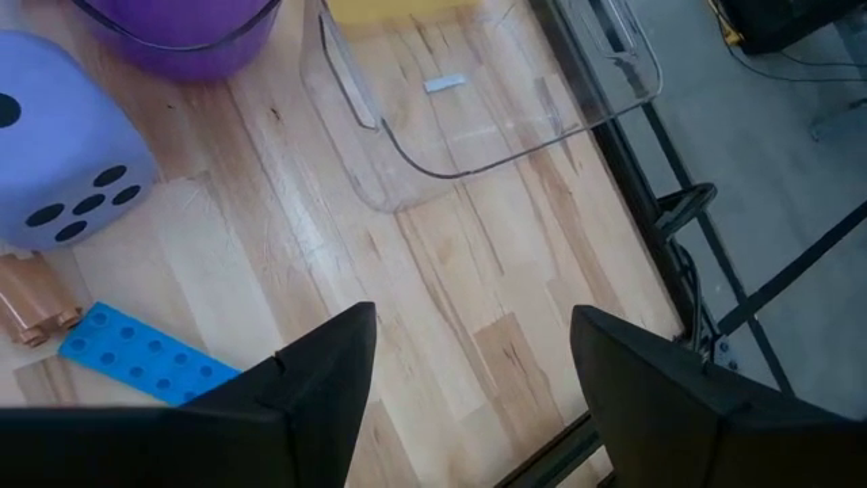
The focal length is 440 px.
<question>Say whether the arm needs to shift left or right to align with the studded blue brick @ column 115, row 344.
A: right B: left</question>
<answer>B</answer>
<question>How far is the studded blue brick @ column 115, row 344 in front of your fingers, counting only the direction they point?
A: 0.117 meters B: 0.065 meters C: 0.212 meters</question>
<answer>A</answer>
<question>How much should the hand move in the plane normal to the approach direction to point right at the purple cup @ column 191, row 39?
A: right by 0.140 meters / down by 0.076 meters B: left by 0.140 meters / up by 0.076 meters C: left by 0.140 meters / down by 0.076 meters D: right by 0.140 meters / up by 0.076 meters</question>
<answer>B</answer>
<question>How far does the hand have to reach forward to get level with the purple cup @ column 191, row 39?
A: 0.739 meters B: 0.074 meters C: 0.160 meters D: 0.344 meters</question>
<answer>C</answer>
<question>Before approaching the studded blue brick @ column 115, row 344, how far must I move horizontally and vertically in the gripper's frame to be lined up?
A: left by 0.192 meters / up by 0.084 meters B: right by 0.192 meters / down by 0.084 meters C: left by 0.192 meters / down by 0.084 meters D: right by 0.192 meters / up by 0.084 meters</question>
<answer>C</answer>
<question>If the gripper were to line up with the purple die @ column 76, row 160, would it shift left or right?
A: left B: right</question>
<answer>A</answer>
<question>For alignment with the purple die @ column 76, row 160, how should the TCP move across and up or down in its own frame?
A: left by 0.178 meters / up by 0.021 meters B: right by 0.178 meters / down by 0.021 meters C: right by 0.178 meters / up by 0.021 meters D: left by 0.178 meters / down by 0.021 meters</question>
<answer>A</answer>
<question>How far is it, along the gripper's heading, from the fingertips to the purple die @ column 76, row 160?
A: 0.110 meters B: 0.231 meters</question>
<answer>A</answer>
